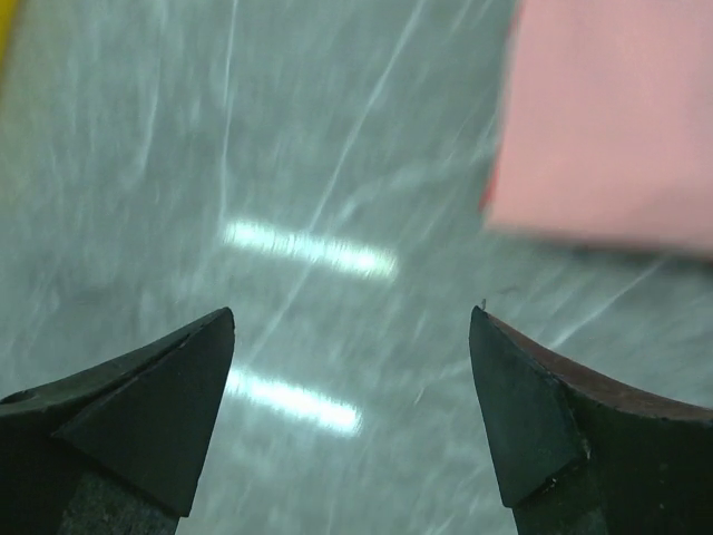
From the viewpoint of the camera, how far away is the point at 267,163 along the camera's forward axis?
1.481 feet

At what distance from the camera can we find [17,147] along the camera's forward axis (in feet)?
1.85

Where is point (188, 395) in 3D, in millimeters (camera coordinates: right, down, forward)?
(-45, 33, 112)

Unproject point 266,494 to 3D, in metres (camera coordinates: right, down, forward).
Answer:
(-0.094, 0.218, 0.415)

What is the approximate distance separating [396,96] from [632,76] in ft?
0.66

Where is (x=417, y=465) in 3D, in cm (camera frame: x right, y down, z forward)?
(4.5, 17.3, 37.7)

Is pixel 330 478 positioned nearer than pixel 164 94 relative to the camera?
Yes

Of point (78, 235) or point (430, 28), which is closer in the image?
point (430, 28)

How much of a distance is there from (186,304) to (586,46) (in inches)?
16.64

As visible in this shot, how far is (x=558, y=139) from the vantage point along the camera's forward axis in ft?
0.96

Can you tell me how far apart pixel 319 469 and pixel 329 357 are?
0.339 feet

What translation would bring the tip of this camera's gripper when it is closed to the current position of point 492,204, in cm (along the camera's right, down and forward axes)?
(9.5, -6.1, 15.7)

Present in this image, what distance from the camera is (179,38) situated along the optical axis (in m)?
0.50

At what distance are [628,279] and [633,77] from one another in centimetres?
15.1

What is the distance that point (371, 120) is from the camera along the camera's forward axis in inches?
16.64

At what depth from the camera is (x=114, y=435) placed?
3.14 inches

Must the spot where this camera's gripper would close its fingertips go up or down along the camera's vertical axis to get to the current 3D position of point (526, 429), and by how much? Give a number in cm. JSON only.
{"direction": "down", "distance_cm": 1.8}

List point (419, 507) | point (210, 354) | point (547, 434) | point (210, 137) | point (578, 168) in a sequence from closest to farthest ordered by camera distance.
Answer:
point (547, 434), point (210, 354), point (578, 168), point (419, 507), point (210, 137)

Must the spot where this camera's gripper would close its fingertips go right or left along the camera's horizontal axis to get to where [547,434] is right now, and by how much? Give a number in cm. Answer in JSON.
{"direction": "right", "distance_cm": 4.1}

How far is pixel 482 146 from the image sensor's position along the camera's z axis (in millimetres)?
389

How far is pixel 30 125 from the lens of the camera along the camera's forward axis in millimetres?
562

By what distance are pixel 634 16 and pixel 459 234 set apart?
19.4 centimetres

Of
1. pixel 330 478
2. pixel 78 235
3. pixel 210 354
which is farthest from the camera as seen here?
pixel 78 235

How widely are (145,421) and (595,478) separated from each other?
85mm

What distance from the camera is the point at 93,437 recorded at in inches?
2.91

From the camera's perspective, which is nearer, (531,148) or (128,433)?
(128,433)

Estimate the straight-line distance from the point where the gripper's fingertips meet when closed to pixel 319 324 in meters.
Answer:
0.27
